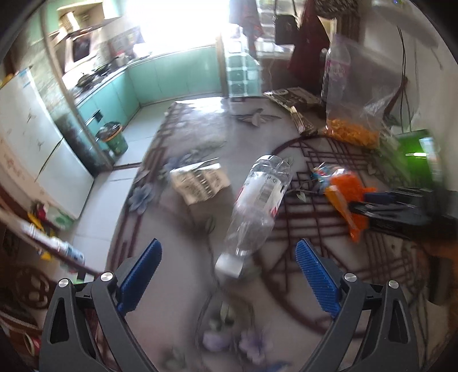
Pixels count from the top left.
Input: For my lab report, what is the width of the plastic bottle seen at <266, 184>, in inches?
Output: Somewhere near 2.2 inches.
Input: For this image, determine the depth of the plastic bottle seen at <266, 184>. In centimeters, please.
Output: 22.5 centimeters.
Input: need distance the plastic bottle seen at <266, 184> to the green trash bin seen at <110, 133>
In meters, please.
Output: That's roughly 1.823 meters.
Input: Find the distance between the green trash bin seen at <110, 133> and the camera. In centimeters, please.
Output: It's about 141.4 centimeters away.
